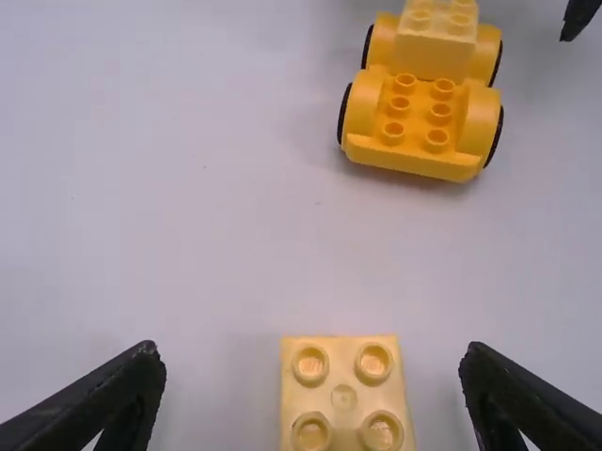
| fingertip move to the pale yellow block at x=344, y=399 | right by 0.8 centimetres, down by 0.6 centimetres, back by 0.7 centimetres |
